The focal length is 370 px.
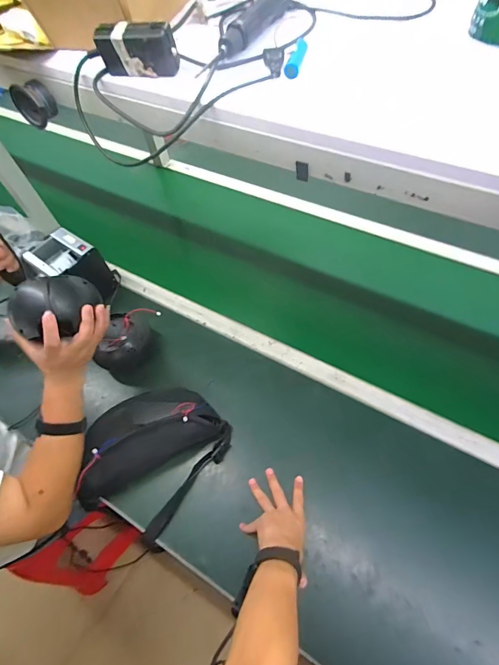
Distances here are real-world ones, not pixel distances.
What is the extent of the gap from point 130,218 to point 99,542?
44.74 inches

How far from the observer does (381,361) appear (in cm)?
119.1

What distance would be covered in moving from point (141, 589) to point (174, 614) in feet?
0.46

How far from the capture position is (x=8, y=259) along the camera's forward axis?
74.8 cm

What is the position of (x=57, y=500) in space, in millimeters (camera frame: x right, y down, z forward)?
(-322, 282, 638)

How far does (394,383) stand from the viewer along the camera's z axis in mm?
1225

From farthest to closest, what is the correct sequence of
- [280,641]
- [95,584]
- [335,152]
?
[95,584] > [335,152] > [280,641]

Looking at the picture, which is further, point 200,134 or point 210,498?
point 210,498

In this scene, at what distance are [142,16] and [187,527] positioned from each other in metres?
0.82

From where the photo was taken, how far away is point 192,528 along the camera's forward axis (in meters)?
0.66

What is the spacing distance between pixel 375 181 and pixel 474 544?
60.1cm

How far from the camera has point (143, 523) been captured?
66.8 centimetres

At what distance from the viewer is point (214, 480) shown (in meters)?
0.70

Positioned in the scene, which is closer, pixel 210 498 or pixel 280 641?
pixel 280 641

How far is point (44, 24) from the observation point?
502 millimetres

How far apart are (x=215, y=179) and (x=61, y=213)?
50.3 centimetres

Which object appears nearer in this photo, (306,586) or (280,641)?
(280,641)

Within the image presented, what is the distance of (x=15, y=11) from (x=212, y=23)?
11.39 inches

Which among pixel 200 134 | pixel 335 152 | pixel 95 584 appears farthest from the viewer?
pixel 95 584

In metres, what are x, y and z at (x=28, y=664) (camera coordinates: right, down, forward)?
(-0.652, 0.981, 1.143)

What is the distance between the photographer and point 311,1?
54.6 cm

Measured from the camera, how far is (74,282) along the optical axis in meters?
0.59

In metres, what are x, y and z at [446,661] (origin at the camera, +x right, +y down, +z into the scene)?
(0.276, 0.458, 0.522)
